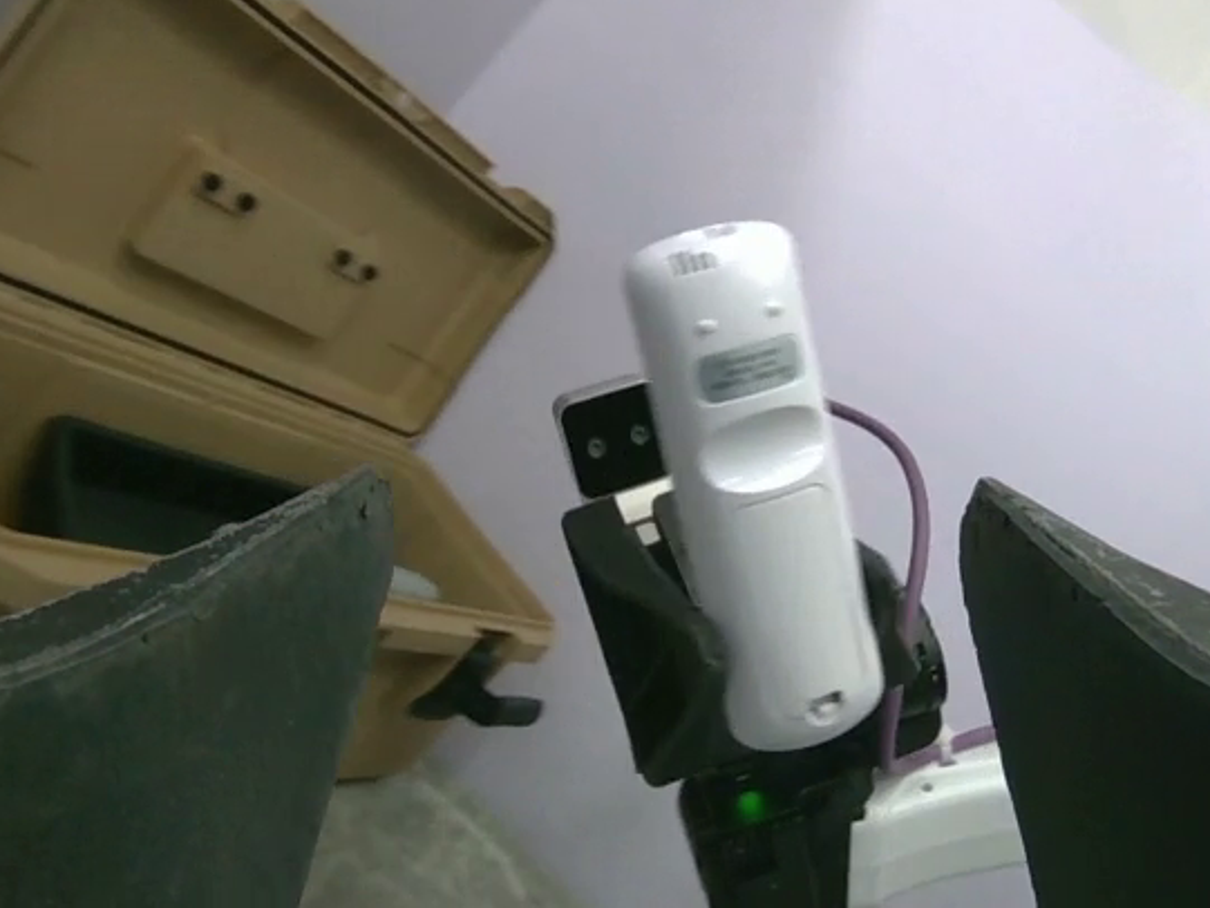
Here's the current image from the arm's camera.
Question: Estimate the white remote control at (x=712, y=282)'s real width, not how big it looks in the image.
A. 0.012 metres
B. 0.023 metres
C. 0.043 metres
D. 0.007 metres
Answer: C

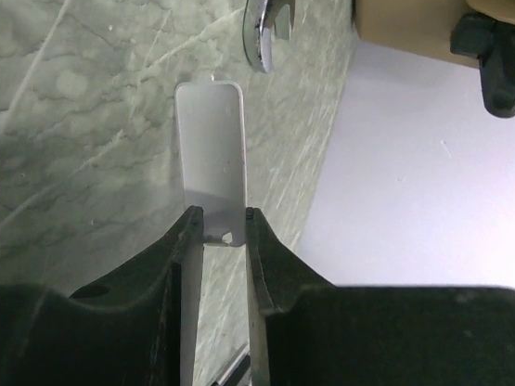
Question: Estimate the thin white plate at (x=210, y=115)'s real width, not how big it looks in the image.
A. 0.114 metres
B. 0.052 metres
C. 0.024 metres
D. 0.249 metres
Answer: C

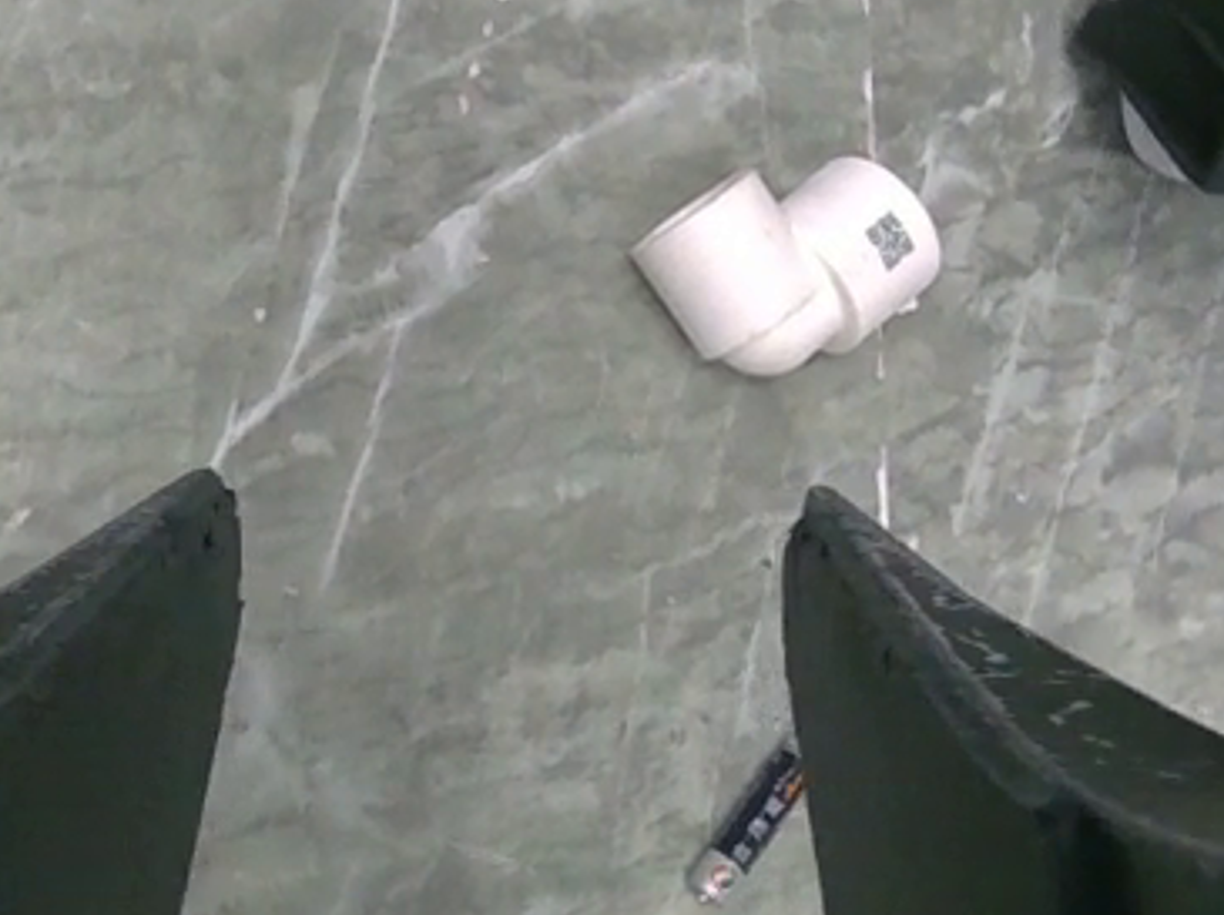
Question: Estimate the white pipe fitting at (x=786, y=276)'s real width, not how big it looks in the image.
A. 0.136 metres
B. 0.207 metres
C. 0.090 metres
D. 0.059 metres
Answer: D

